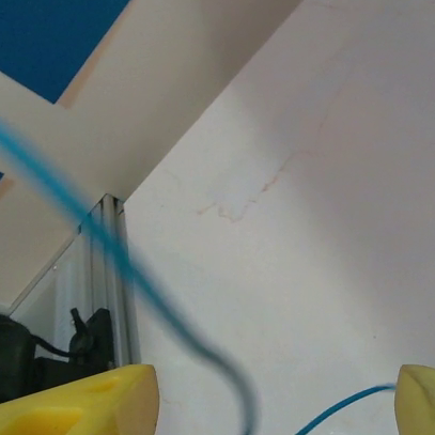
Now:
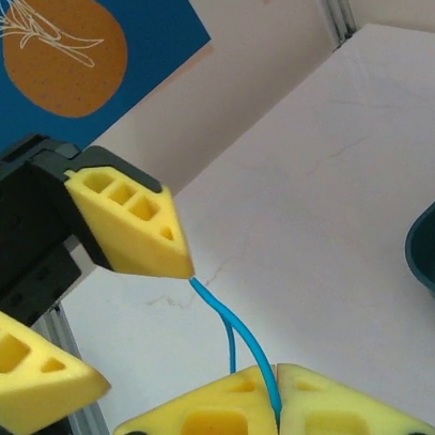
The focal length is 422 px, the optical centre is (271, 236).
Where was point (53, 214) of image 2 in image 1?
moved
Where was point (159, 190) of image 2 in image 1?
moved
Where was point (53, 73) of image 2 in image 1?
out of view
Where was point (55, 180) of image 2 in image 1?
moved
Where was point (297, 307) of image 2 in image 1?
[383, 234]
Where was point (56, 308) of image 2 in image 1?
[119, 211]
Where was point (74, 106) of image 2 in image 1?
out of view
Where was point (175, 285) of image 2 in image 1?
[229, 190]
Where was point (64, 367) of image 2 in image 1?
moved
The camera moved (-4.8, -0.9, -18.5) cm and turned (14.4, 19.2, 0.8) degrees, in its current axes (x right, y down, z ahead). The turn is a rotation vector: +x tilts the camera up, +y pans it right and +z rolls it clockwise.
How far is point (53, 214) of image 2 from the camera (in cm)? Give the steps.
Same point in image 1: it moved, so can't triangulate
Estimated depth ~ 19.3 cm
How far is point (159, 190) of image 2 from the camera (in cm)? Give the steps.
Same point in image 1: it moved, so can't triangulate
Estimated depth ~ 17.8 cm
